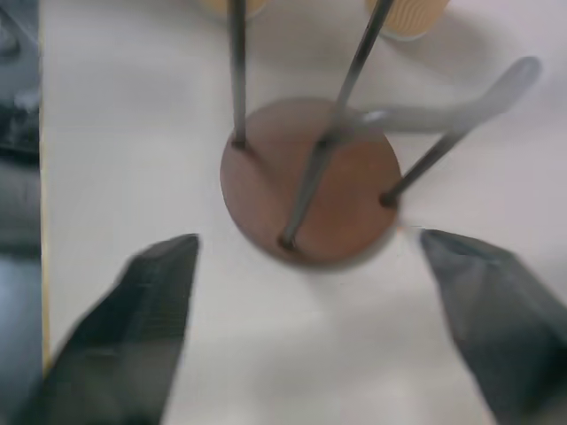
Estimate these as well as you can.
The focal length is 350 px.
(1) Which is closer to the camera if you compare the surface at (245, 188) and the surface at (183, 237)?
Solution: The nearer one is the surface at (183, 237).
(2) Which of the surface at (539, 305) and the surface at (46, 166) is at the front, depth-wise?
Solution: The surface at (539, 305) is nearer the lens.
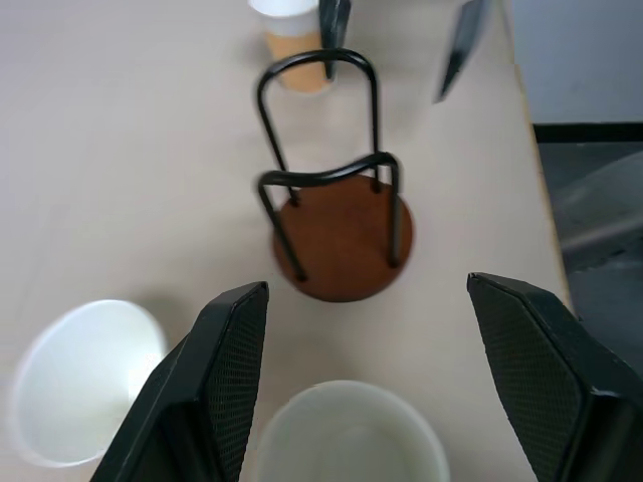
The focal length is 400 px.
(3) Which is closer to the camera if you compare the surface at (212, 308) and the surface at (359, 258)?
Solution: The nearer one is the surface at (212, 308).
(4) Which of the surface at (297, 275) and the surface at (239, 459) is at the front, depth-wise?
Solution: The surface at (239, 459) is nearer the lens.
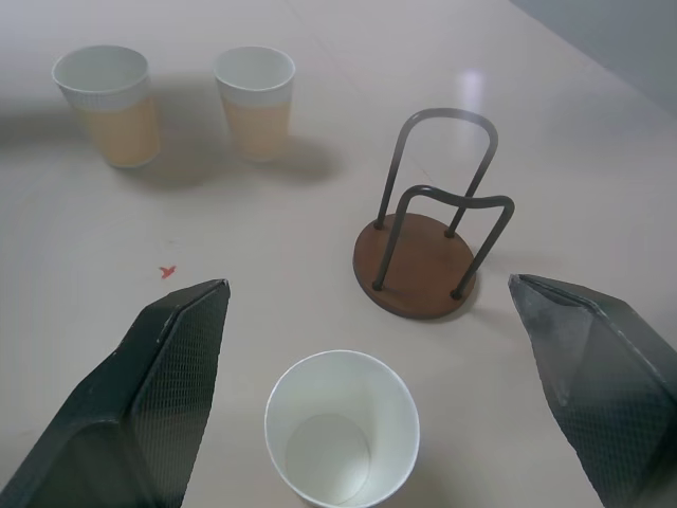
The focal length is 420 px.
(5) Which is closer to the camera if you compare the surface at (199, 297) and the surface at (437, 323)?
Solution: The nearer one is the surface at (199, 297).
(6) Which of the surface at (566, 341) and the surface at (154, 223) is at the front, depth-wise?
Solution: The surface at (566, 341) is nearer the lens.
